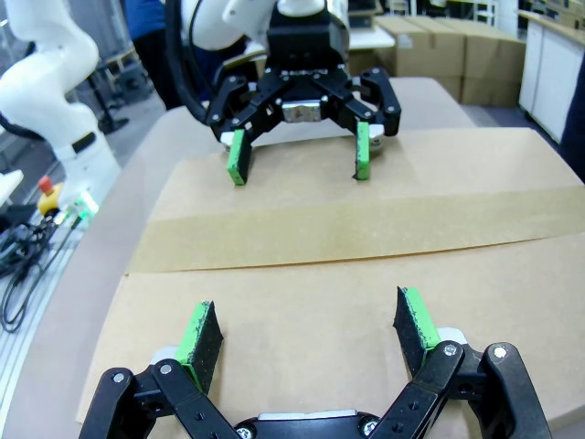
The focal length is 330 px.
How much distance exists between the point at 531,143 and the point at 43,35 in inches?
29.36

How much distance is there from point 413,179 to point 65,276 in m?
0.412

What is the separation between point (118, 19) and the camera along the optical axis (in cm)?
363.8

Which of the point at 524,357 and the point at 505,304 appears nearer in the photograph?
the point at 524,357

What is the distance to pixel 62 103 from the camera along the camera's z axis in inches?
18.64

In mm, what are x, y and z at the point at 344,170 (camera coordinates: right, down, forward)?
(35, -39, 226)

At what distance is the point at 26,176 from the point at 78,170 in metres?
2.851

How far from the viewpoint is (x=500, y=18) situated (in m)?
3.098

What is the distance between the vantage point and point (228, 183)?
23.3 centimetres

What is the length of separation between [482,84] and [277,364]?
2.773 meters

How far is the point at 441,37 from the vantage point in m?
1.942

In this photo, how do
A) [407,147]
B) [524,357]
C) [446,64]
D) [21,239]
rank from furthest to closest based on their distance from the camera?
1. [446,64]
2. [21,239]
3. [407,147]
4. [524,357]

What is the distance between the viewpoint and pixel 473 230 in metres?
0.169

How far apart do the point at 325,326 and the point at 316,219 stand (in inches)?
2.75

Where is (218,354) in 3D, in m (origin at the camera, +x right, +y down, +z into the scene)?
(-0.032, 0.054, 0.133)

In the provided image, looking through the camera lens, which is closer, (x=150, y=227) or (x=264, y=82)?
(x=150, y=227)

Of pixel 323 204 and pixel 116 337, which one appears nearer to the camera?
pixel 116 337

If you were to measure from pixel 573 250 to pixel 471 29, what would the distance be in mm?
2794

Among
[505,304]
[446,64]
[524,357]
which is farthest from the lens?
[446,64]

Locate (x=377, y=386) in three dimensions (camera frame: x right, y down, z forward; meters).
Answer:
(0.033, 0.063, 0.119)

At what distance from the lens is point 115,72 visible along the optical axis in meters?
3.311

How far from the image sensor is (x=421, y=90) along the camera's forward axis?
0.585 metres

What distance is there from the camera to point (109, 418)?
0.240ft
